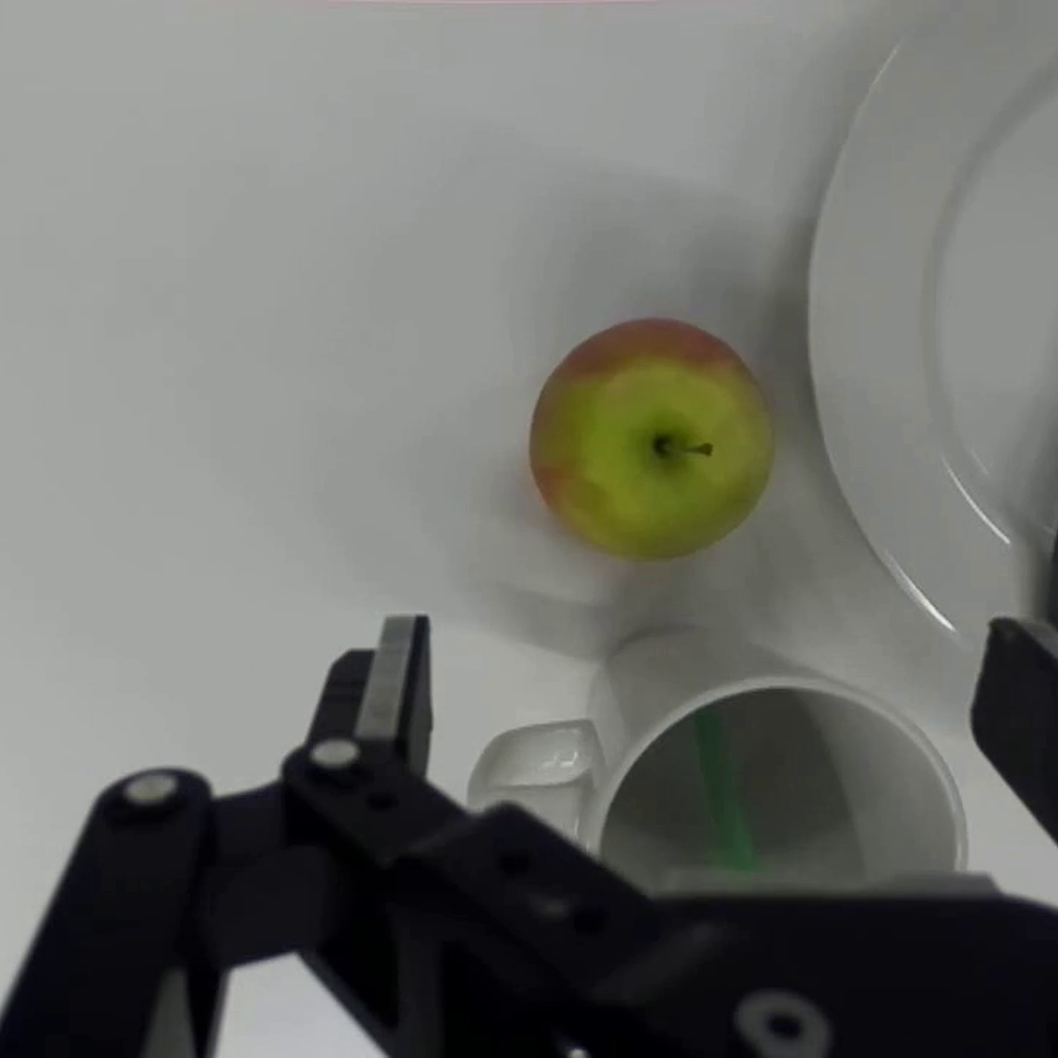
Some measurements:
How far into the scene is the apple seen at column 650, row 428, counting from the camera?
0.276 m
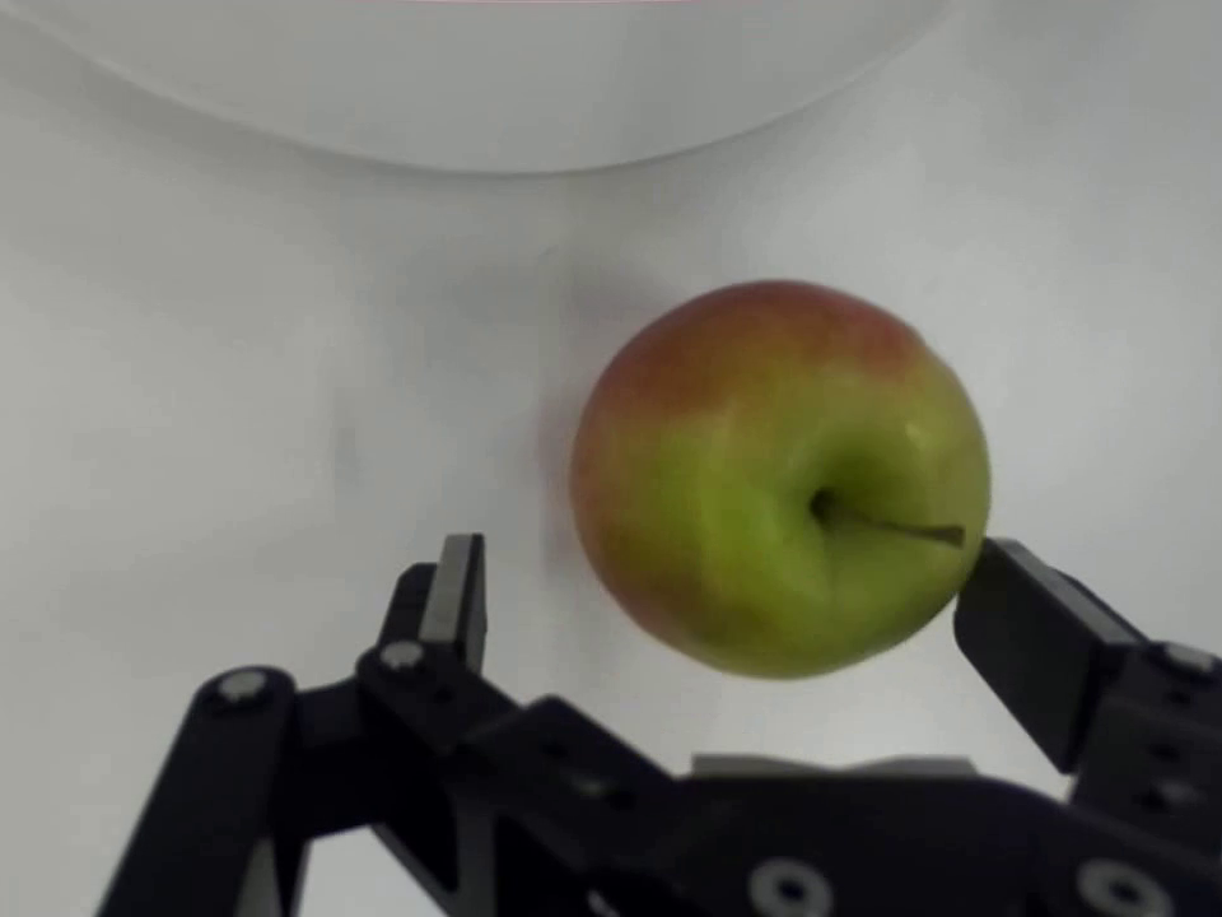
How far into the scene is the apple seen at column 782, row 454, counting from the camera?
0.142 m
